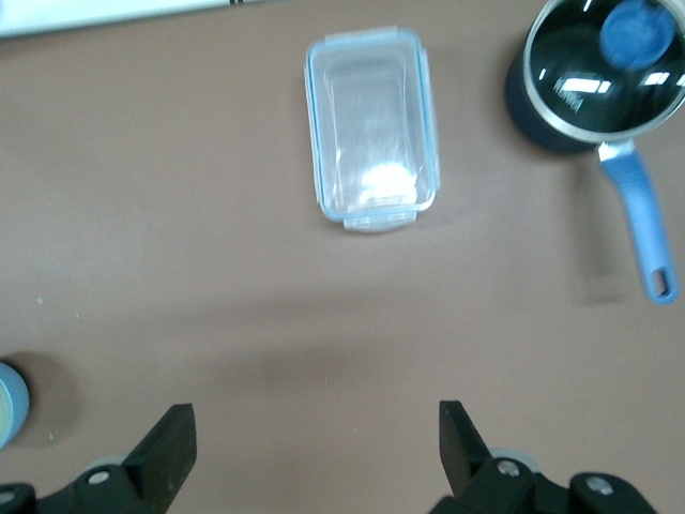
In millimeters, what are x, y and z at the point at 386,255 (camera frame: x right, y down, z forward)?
(55, -4, 547)

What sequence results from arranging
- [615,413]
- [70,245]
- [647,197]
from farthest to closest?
1. [70,245]
2. [615,413]
3. [647,197]

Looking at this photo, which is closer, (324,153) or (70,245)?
(324,153)

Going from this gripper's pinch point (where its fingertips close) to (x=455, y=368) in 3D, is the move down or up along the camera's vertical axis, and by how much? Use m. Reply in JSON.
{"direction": "down", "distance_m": 0.086}

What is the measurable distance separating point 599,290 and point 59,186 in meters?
0.75

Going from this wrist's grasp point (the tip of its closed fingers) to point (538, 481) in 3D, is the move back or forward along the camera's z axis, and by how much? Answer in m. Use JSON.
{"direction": "back", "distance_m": 0.059}

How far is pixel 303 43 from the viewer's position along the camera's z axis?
0.55 meters

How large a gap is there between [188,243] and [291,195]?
0.517ft

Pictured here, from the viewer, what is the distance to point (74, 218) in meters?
0.58

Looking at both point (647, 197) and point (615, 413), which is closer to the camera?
point (647, 197)

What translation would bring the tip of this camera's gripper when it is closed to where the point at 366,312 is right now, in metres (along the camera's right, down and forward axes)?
(0.039, 0.011, 0.388)

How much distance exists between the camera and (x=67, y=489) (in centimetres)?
10.2

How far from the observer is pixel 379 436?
0.56 meters

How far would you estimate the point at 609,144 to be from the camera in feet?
1.50

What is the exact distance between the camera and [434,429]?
1.796ft

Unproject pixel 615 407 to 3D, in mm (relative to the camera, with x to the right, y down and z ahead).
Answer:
(349, 192, 528)

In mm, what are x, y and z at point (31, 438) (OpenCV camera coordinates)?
(-454, 260, 594)

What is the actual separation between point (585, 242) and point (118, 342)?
2.118ft

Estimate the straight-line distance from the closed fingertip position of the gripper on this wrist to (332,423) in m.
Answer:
0.43

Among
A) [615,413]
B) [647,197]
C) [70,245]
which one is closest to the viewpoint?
[647,197]

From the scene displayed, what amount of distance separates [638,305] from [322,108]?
47.0 cm

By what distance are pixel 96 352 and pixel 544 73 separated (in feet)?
2.25

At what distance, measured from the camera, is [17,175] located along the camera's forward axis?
58.6 cm

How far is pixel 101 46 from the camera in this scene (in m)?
0.57

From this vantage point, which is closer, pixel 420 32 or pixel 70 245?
pixel 420 32

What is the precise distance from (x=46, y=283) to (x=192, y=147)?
28.8cm

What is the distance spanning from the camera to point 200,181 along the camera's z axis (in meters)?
0.56
